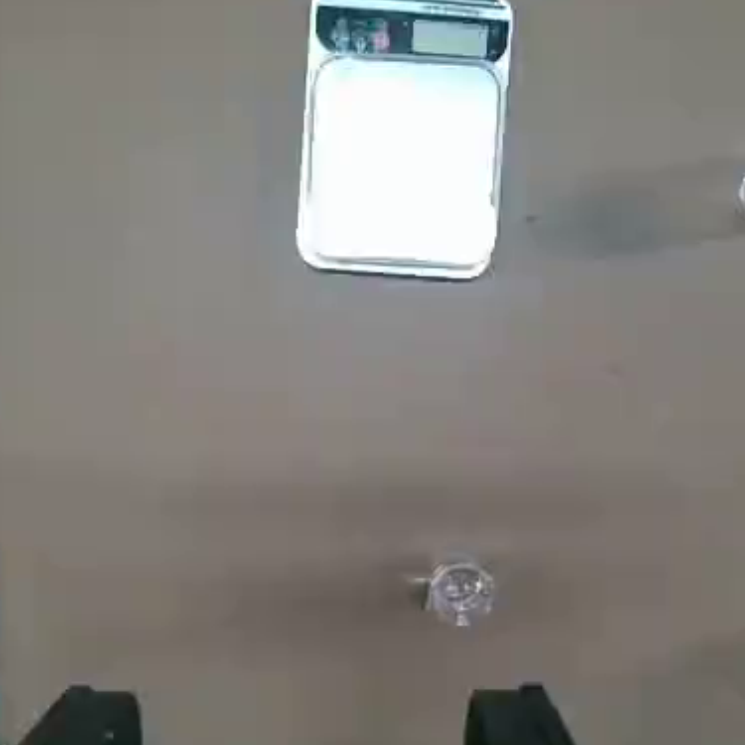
the measuring cup - width ... 0.057 m
the scale seen at column 406, row 142 ↔ the measuring cup seen at column 455, row 593 distance ... 0.362 m
